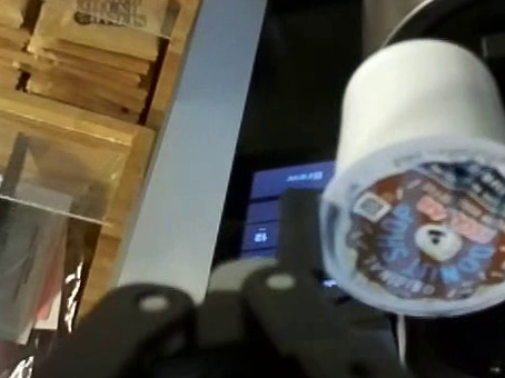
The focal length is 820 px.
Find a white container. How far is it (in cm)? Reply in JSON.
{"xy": [439, 218], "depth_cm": 15.6}
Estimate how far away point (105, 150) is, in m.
0.34
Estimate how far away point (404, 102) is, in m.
0.16
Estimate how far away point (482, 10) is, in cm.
27.2
